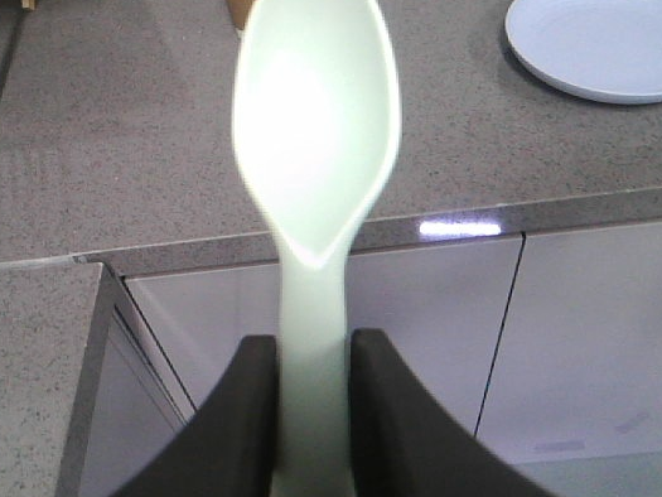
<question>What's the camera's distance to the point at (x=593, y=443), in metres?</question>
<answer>Its depth is about 1.052 metres.</answer>
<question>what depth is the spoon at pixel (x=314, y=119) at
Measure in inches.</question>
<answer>Roughly 5.9 inches.</answer>
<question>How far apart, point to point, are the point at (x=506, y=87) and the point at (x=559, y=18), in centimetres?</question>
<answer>Best guess: 12.5 centimetres.</answer>
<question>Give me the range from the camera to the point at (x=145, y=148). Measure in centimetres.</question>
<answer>The camera is 63.2 centimetres from the point at (x=145, y=148).</answer>
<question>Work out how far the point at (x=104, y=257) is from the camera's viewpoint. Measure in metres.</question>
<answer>0.559 metres.</answer>
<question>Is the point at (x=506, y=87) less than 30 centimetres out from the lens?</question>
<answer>No.</answer>
